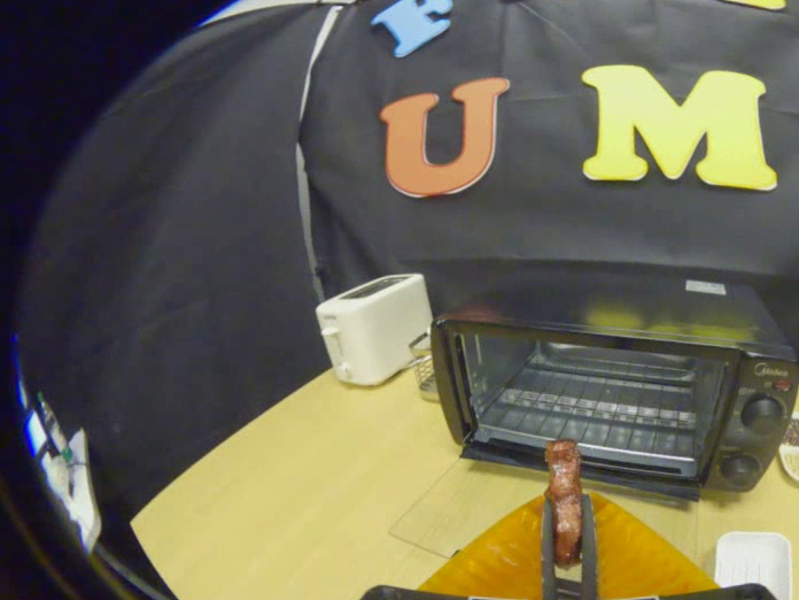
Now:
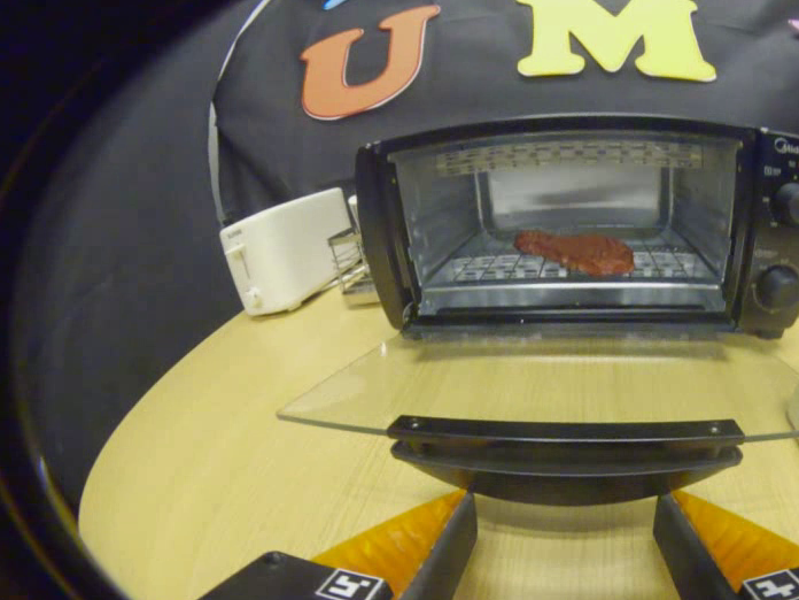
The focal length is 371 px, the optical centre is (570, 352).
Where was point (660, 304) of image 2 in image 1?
[649, 465]
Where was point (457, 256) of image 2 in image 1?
[510, 387]
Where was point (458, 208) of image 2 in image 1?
[516, 352]
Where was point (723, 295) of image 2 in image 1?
[696, 468]
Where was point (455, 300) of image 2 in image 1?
[502, 435]
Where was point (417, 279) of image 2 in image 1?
[475, 416]
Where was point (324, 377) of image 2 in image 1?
[402, 467]
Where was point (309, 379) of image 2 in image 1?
[390, 466]
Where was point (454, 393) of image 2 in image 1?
[490, 505]
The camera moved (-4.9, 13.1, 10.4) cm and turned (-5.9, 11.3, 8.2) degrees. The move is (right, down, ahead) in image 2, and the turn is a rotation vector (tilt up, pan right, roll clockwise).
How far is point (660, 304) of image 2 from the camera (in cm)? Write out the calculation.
In image 1: (649, 465)
Lens distortion: too large to triangulate
Estimated depth: about 28.7 cm
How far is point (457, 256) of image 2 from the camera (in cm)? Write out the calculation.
In image 1: (510, 387)
Lens distortion: too large to triangulate
Estimated depth: about 34.5 cm
